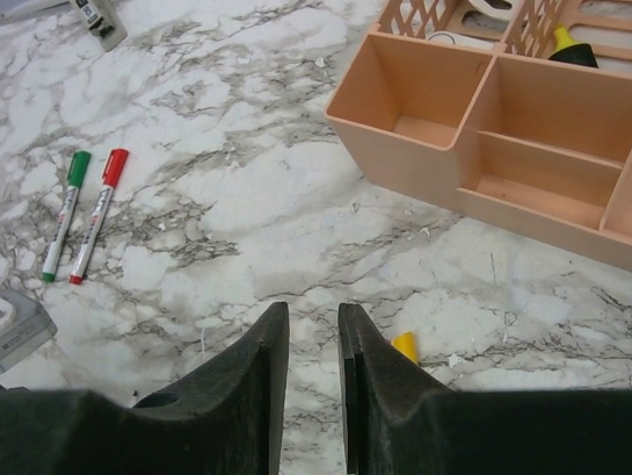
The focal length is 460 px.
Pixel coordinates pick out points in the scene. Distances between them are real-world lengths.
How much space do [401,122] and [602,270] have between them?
0.578ft

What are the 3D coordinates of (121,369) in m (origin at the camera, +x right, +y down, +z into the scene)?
(-0.163, 0.111, 0.383)

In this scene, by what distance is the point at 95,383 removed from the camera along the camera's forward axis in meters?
0.39

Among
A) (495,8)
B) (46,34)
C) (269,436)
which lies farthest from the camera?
(46,34)

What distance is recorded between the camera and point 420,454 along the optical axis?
0.130ft

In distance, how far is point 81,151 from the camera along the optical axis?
49.0 centimetres

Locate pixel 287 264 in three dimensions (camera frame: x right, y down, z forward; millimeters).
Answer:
(-22, 21, 355)

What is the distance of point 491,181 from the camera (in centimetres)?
30.3

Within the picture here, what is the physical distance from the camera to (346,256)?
0.34 meters

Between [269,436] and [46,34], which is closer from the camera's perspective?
[269,436]

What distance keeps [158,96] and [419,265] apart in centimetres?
33.6

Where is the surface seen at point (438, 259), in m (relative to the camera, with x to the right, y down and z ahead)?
(0.084, 0.015, 0.309)

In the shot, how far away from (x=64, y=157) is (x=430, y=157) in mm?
431

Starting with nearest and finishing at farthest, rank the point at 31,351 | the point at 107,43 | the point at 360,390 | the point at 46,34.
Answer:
the point at 360,390 → the point at 31,351 → the point at 107,43 → the point at 46,34

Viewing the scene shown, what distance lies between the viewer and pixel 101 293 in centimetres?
42.2

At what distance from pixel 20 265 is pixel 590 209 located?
0.52m

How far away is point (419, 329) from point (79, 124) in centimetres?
44.4

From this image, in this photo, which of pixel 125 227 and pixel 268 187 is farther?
pixel 125 227

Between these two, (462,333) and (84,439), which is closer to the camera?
(84,439)

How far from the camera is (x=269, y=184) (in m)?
0.39

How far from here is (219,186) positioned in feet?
1.35

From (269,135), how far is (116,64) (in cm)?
25.2

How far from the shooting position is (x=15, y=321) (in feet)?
0.87
